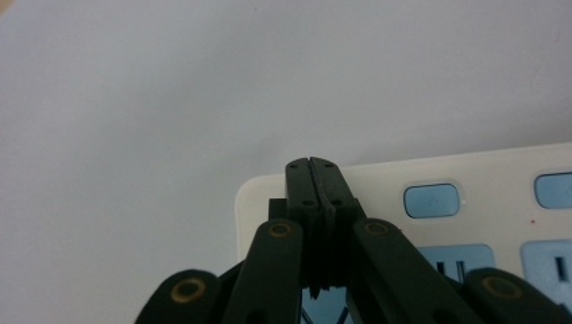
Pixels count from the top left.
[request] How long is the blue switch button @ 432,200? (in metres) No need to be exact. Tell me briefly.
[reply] The object referred to as the blue switch button @ 432,200 is roughly 0.02 m long.
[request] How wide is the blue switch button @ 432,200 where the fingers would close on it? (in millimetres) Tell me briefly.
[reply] The breadth of the blue switch button @ 432,200 is about 12 mm.
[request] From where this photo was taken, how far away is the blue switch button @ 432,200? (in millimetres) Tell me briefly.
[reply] The distance between the lens and the blue switch button @ 432,200 is 104 mm.
